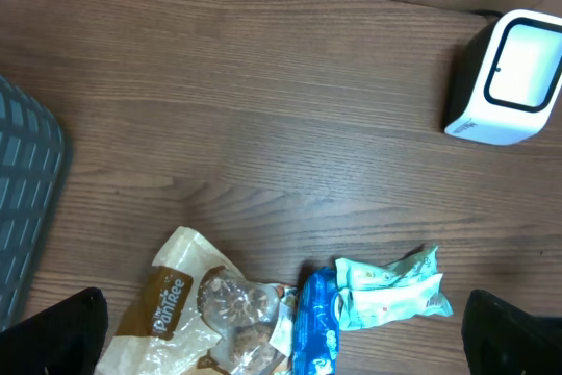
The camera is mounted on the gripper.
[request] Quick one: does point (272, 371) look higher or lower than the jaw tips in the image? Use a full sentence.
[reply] In the image, point (272, 371) appears lower than the jaw tips.
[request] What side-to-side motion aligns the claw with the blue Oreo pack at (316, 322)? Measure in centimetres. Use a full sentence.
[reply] Lining my fingers up with the blue Oreo pack at (316, 322) takes a sideways move of 3.8 cm to the right.
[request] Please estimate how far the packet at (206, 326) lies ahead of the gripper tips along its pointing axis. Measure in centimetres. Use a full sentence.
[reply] The axial distance from the jaws to the packet at (206, 326) is 17.9 cm.
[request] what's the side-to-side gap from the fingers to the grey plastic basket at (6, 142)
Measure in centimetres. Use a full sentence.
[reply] To line the gripper up with the grey plastic basket at (6, 142), it needs to move 22.0 cm to the left.
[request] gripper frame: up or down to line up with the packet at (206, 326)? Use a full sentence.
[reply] For pointing at the packet at (206, 326), the required vertical shift in the tool frame is down.
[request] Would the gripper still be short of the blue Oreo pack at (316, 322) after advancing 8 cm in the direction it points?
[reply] Yes
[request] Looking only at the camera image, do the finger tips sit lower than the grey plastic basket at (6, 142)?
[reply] Yes.
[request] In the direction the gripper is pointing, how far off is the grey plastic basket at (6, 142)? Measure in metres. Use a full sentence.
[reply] The axial distance from the jaws to the grey plastic basket at (6, 142) is 0.186 m.
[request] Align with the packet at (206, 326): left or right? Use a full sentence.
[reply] For alignment with the packet at (206, 326), the direction of travel is left.
